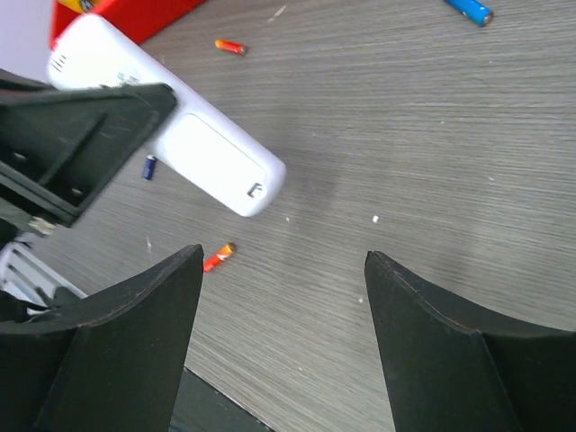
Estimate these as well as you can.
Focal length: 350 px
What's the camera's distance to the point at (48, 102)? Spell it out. Seven inches.
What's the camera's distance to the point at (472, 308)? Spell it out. Three inches.
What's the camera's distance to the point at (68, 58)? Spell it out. Seven inches.
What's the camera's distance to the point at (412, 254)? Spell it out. Ten inches.
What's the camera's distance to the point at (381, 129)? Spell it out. Eleven inches.
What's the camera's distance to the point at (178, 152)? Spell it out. Eight inches.
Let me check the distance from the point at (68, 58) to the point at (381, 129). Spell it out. Eight inches.
